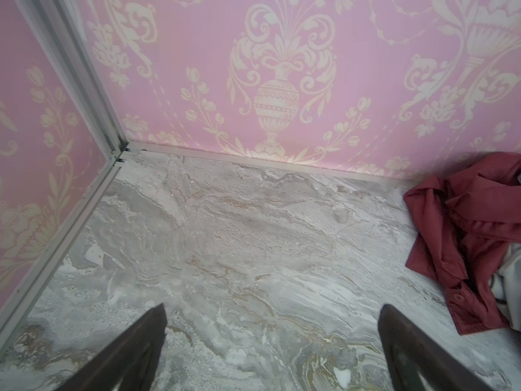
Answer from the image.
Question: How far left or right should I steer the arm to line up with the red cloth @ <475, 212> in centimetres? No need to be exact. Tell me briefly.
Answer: Maybe 32 centimetres to the right.

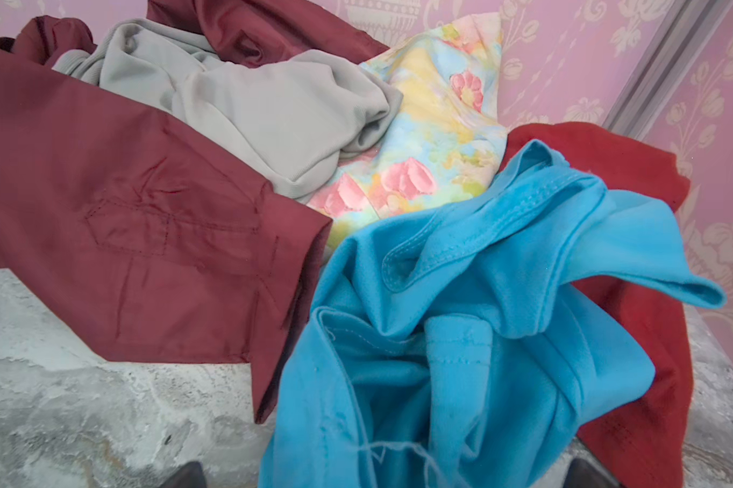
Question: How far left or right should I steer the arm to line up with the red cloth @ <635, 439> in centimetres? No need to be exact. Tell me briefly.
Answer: Maybe 15 centimetres to the right.

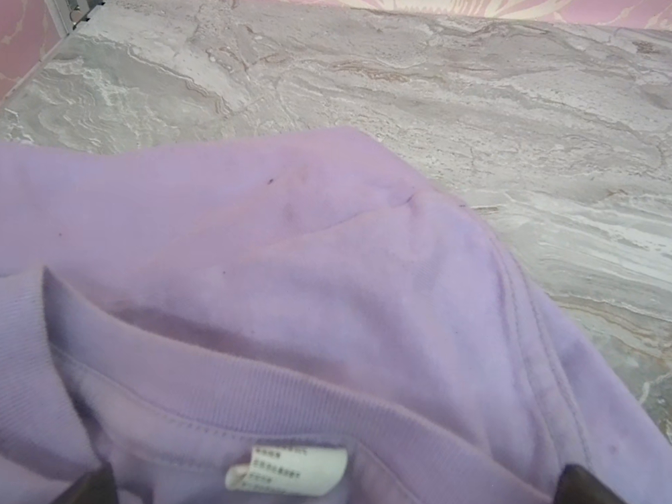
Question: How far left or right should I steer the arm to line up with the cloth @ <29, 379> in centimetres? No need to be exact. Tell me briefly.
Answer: Maybe 8 centimetres to the left.

